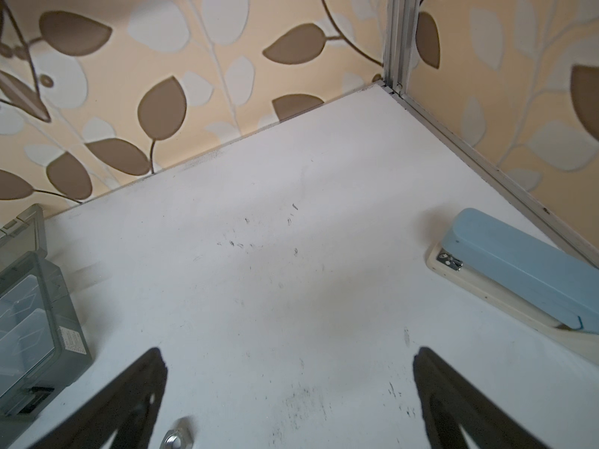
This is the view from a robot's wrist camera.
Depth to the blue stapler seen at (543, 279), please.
The depth is 196 millimetres.
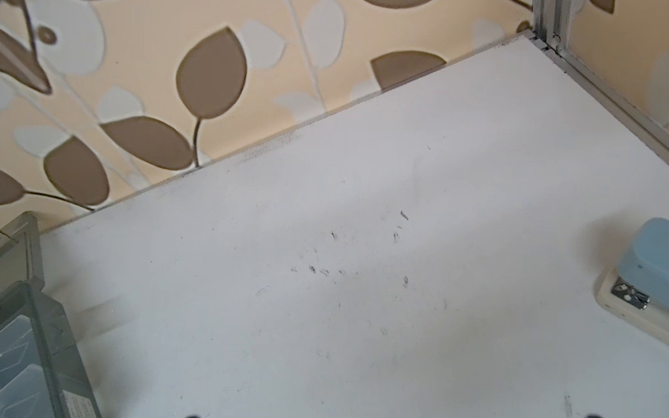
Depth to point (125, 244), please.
The depth is 486 millimetres.
